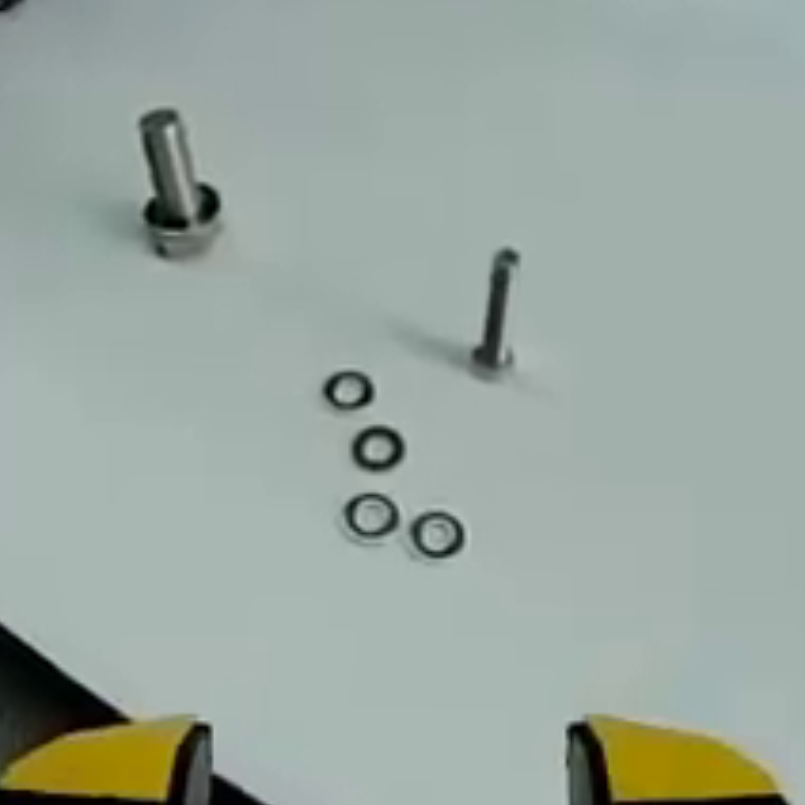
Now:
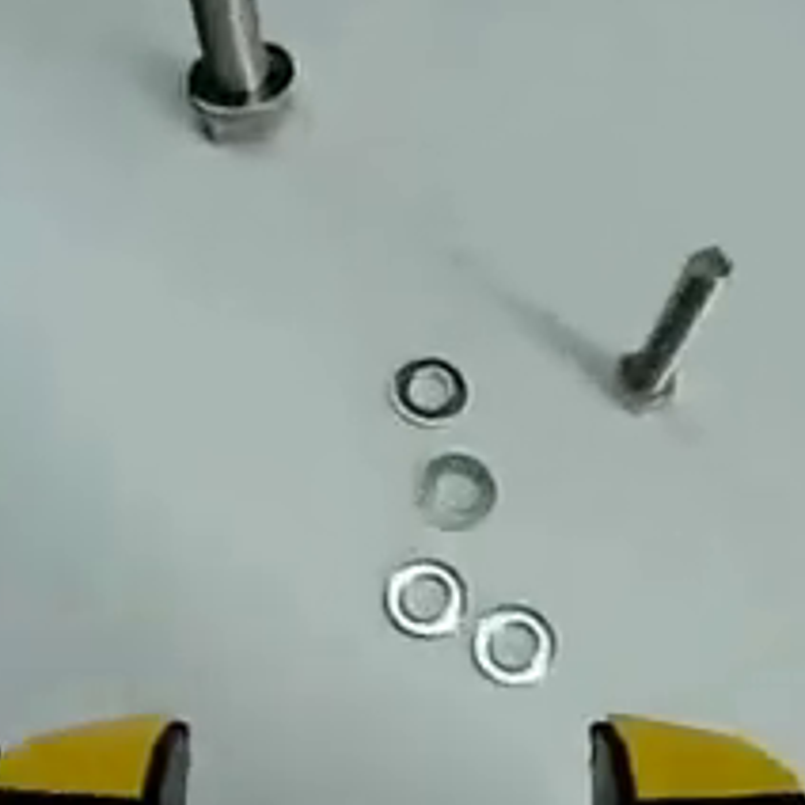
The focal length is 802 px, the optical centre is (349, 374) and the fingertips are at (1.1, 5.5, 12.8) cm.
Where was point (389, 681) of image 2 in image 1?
[346, 577]
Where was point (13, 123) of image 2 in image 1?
[7, 263]
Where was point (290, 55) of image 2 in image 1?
[215, 190]
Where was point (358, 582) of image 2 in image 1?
[319, 517]
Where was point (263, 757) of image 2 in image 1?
[265, 650]
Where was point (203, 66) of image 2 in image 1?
[156, 203]
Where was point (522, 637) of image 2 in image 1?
[441, 532]
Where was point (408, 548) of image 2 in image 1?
[348, 489]
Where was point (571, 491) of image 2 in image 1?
[457, 437]
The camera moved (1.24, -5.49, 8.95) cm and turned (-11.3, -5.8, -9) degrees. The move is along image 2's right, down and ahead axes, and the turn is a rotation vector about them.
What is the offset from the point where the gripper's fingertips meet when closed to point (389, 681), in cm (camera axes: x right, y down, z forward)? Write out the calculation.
Same point in image 1: (346, 577)
Lens distortion: large, but it has little effect on this depth
Corrected for the turn = (346, 577) rotated by (11.3, 5.8, 9) degrees = (408, 419)
Parallax in y = 419 - 681 = -262 px
Pixels from centre = 419 - 374 = 45 px
Depth = (focal length × move down - pixels from centre × move ahead) / parallax = (802 × (-5.49) - 45 × 8.95) / (-262) = (-4402.98 - 402.75) / (-262) = -4805.73 / (-262) = 18.3 cm
Right of the camera ≈ 0.9 cm
Down from the camera ≈ 7.4 cm
From the fingertips = (right, down, depth) - fingertips = (0.9, 7.4, 18.3) - (1.1, 5.5, 12.8) = (-0.2, 1.9, 5.5) cm
Between the fingers? no
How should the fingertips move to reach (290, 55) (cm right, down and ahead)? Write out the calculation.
Same point in image 1: (215, 190)
Lens distortion: too large to triangulate
Estimated depth ≈ 25.2 cm
Right of the camera ≈ -2.0 cm
Down from the camera ≈ -10.7 cm
From the fingertips = (right, down, depth) - fingertips = (-2.0, -10.7, 25.2) - (1.1, 5.5, 12.8) = (-3.1, -16.2, 12.4) cm
Between the fingers? no
